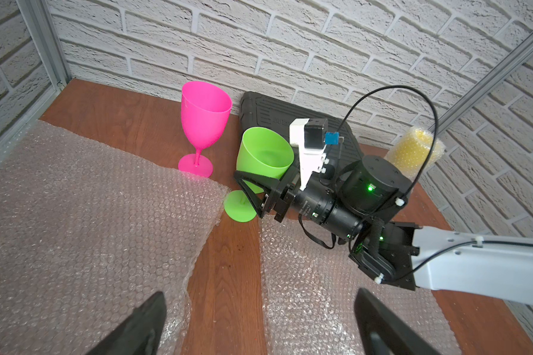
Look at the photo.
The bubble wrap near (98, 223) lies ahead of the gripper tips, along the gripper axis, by 0.182 m.
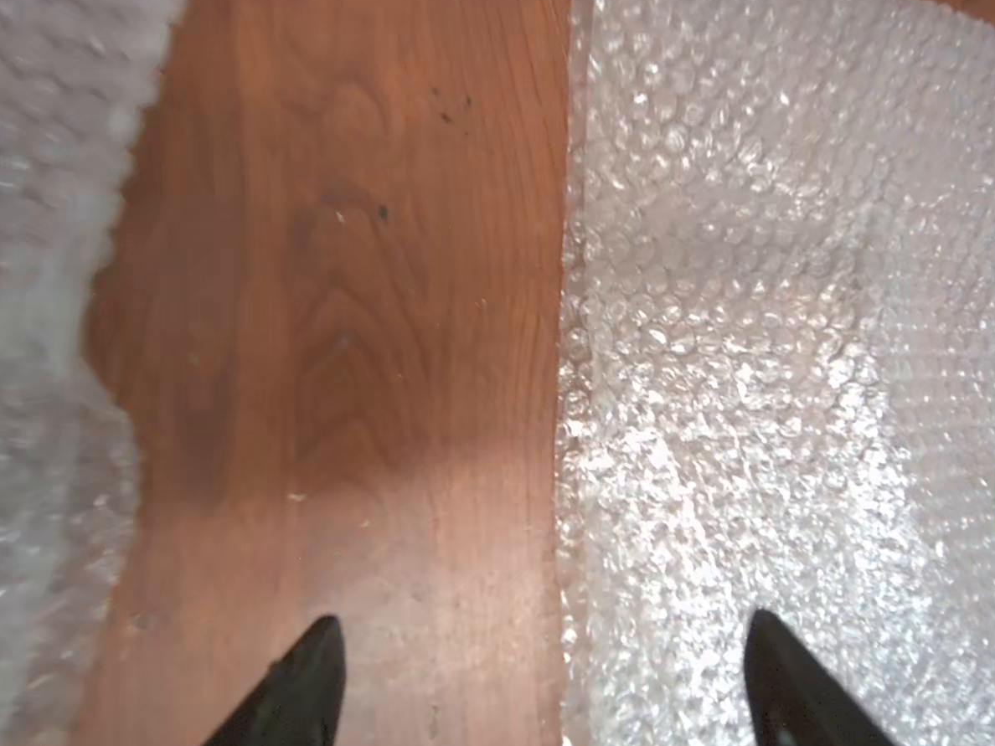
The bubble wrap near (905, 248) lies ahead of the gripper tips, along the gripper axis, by 0.141 m.
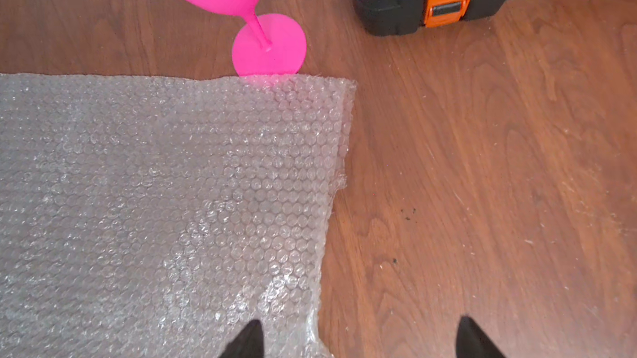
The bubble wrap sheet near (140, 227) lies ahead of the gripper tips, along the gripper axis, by 0.146 m.
